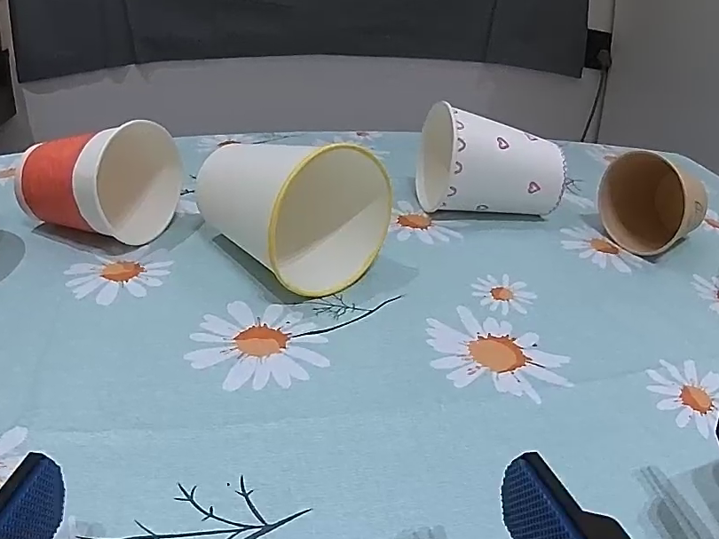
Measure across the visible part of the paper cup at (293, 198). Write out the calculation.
Actual span ≈ 7.0 cm
Edge pixels: (293, 146), (293, 292)
Span in the image = 292 - 146 = 146 px
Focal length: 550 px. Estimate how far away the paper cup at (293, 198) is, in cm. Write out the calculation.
Depth = focal length · actual span / span in the image = 550 · 7.0 / 146 = 26.4 cm
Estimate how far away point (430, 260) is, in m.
0.296
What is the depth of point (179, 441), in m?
0.186
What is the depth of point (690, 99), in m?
0.738
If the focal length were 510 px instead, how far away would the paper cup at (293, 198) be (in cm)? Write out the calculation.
Depth = focal length · actual span / span in the image = 510 · 7.0 / 146 = 24.5 cm
